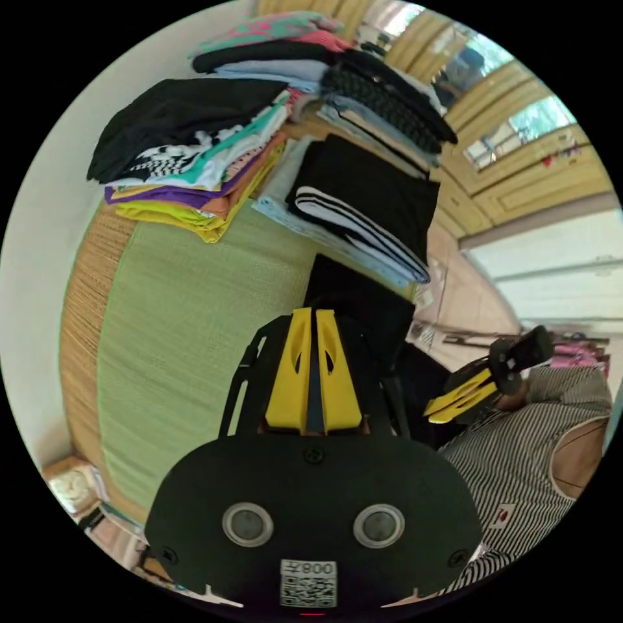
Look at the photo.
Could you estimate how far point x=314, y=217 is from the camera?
12.9 inches
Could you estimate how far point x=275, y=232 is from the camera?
14.8 inches
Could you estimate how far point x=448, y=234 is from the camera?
46.0 inches
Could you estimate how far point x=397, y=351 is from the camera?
16.9 inches
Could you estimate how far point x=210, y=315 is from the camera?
13.9 inches
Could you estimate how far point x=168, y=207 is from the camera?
11.3 inches
